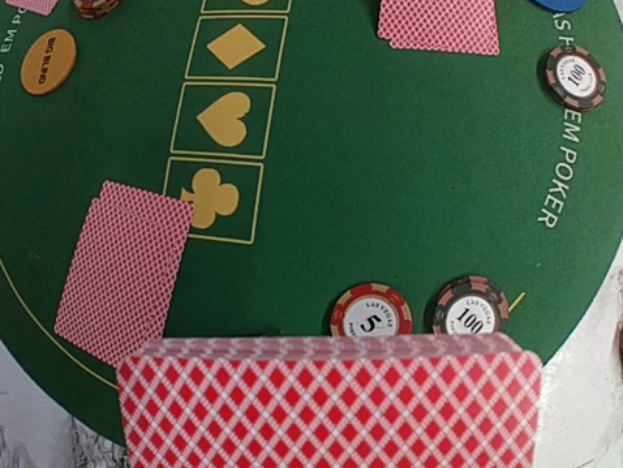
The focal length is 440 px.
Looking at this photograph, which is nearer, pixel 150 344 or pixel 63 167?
pixel 150 344

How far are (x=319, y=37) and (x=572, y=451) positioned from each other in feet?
0.917

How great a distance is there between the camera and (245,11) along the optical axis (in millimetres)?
239

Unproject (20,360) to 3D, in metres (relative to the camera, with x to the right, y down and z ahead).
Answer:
(-0.196, 0.081, 0.242)

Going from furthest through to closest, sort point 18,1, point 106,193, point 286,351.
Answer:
point 18,1
point 106,193
point 286,351

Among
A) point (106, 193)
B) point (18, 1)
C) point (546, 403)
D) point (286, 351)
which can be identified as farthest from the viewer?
point (18, 1)

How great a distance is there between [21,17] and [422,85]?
0.299 m

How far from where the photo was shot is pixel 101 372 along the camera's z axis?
0.766ft

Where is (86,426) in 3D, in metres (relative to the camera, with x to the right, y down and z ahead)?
(-0.143, 0.119, 0.235)

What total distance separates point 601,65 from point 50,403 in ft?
1.334

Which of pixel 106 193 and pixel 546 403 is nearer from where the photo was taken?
pixel 546 403

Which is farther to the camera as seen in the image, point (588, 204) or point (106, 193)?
point (106, 193)

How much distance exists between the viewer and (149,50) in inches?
9.63

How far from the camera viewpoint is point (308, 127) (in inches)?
9.03

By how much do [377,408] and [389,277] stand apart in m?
0.166

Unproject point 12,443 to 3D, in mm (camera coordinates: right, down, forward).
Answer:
(-218, 146, 241)

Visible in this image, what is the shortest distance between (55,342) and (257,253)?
0.145m

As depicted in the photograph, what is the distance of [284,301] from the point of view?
224mm

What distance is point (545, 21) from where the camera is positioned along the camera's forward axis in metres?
0.219

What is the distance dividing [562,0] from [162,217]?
0.893ft

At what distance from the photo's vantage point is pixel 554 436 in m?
0.204

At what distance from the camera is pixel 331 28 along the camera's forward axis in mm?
232

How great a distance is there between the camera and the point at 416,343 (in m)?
0.062
